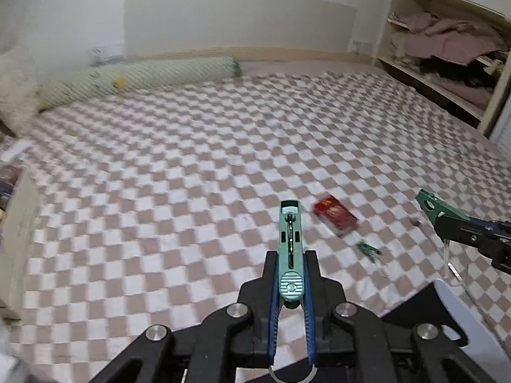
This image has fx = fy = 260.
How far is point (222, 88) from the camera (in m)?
0.923
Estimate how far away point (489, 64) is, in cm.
79.1
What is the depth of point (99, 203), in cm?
46.0
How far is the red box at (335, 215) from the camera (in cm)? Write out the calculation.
True size ≈ 9.1 cm
Endpoints: (319, 201), (351, 230)
Apparent size = √((351 - 319)² + (230 - 201)²) = 43 px
Distance from the camera = focal length · true size / apparent size = 260 · 9.1 / 43 = 55.0 cm
